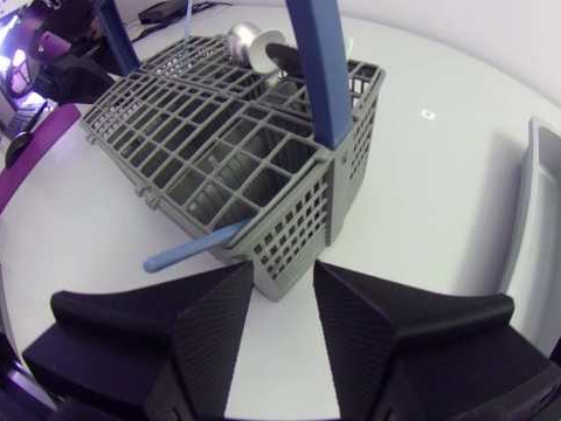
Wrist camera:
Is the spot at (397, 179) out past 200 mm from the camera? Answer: Yes
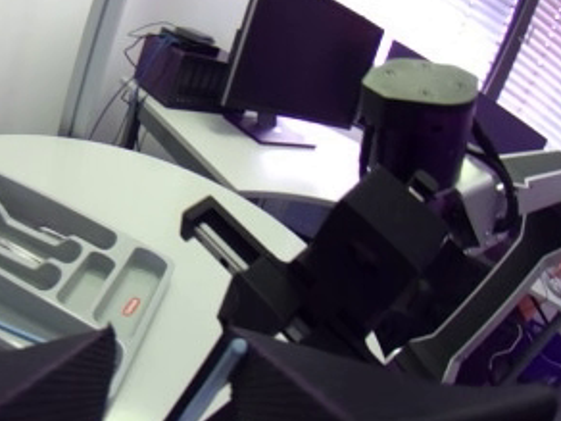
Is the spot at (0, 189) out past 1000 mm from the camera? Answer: No
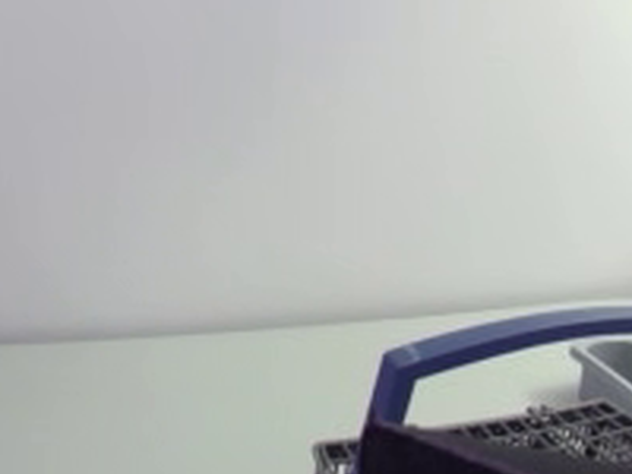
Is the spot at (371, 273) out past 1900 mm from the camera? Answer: No
